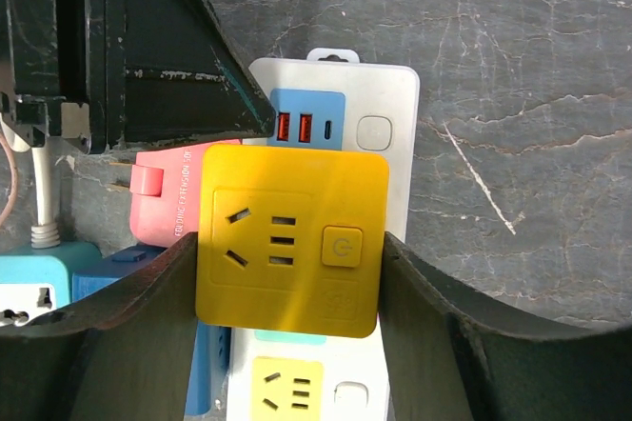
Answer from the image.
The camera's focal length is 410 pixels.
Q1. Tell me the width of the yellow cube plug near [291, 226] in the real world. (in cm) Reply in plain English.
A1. To grasp the yellow cube plug near [291, 226], the gripper must open about 5.8 centimeters.

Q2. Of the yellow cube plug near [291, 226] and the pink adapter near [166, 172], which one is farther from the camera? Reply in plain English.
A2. Between the pink adapter near [166, 172] and the yellow cube plug near [291, 226], the greater distance from the camera belongs to the pink adapter.

